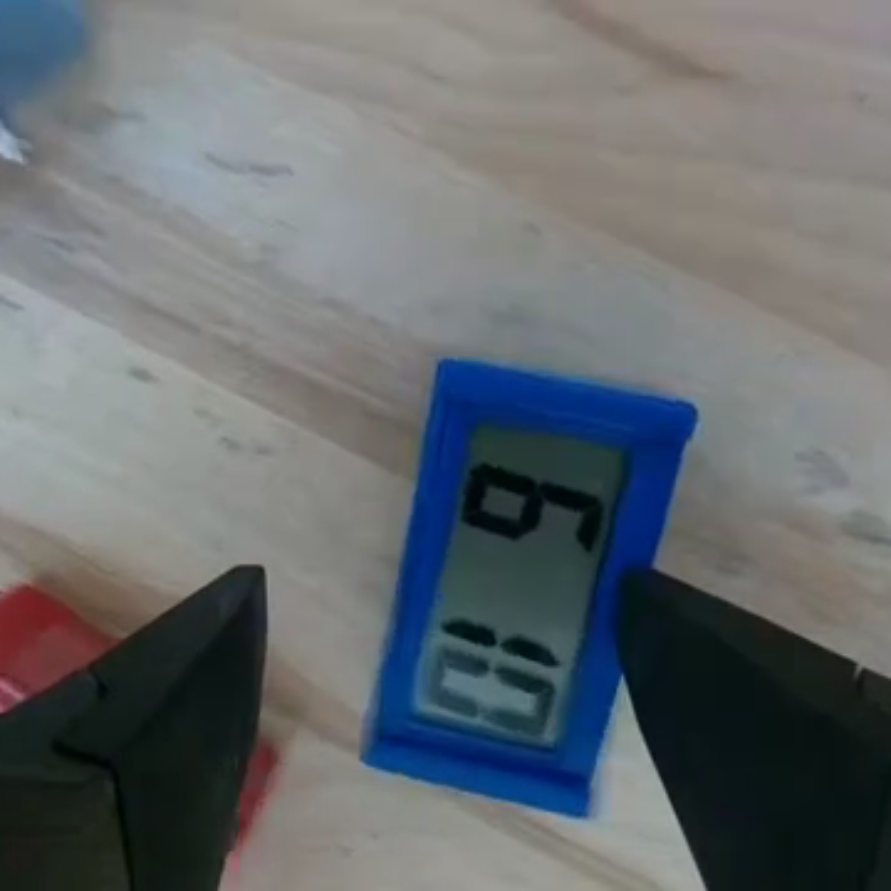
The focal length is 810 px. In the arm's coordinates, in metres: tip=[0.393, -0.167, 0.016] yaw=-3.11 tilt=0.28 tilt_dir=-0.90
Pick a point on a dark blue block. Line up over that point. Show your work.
Dark blue block: at (533, 595)
Spot straight below the gripper: (442, 582)
Offset right in the image ≈ 0.013 m
Offset up in the image ≈ -0.002 m
Image right, in the arm's axes = (cos(yaw), sin(yaw)) = (cos(-3.11), sin(-3.11)) = (-1.000, -0.032)
Image up, in the arm's axes = (-sin(yaw), cos(yaw)) = (0.032, -1.000)
Move = offset right * image right + offset up * image up = 0.013 * (-1.000, -0.032) + (-0.002) * (0.032, -1.000) = (-0.013, 0.002) m
Goal = tip + move = (0.393, -0.167) + (-0.013, 0.002) = (0.380, -0.165) m
Length of the move = sqrt((-0.013)^2 + 0.002^2) = 0.013 m
Lined up to begin with (within 0.02 m)? 0.013 < 0.02, so yes
